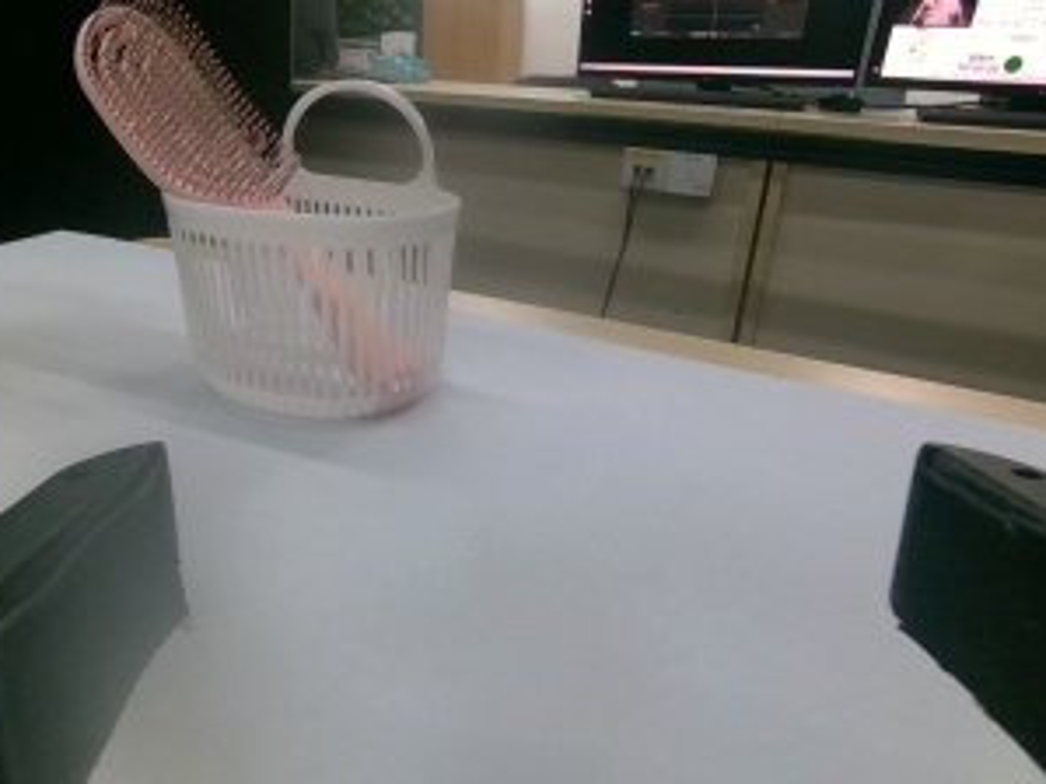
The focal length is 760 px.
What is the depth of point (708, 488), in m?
0.306
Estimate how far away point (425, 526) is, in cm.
27.8
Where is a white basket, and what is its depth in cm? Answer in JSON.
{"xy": [313, 274], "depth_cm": 31.3}
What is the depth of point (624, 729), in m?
0.198
